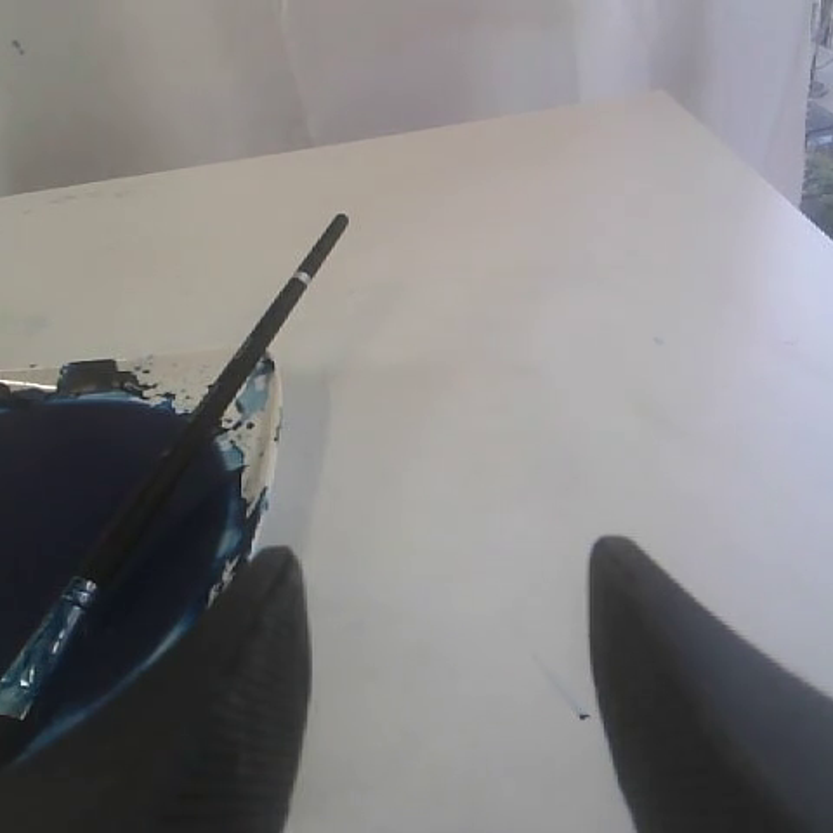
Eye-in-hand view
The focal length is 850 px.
### Sideways, where's the brush at (162, 469) compared to the fingertips? Use metres. Use signs: + is right.
-0.116

### If the hand keeps moving straight where it points, how far until the fingertips are level with the brush at (162, 469)? Use metres.
0.241

